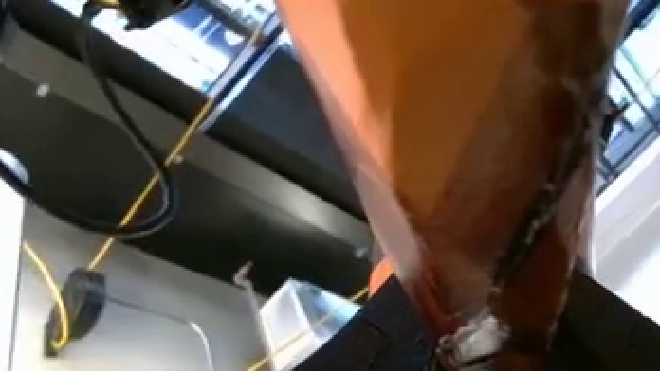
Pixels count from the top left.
How much more remote from the camera is the point at 287,247 than the point at 137,294?
1.8 ft
In this picture, how far from the camera is the point at 69,345?
10.4 ft
How far is the point at 355,248 from me, looking through this camera?
14.5 ft
In terms of distance from the camera, does the point at 435,254 exceed the point at 258,48? Return a boolean.
false
Let me know the depth of the point at 201,315.
12.8 ft
How far is the point at 69,345 away from the point at 287,247?
5.0 ft
